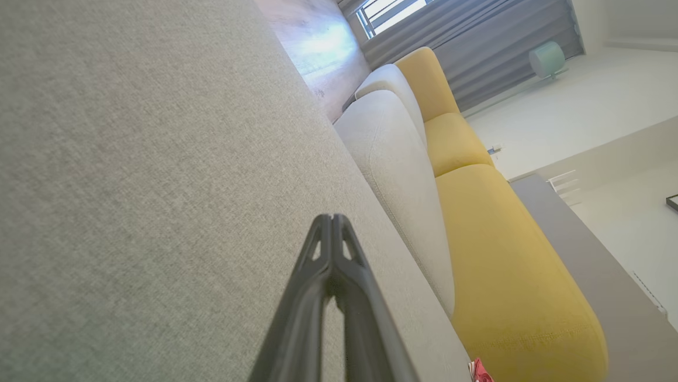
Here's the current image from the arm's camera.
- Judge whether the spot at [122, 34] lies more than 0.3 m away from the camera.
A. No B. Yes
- A.
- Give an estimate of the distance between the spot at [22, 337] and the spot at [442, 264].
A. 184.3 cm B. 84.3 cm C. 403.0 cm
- B.
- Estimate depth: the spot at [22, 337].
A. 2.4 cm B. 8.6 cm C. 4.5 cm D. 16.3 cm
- B.
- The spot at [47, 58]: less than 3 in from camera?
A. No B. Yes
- A.
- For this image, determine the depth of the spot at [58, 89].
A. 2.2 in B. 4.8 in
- B.
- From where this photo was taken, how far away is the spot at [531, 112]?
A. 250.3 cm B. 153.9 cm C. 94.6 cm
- A.
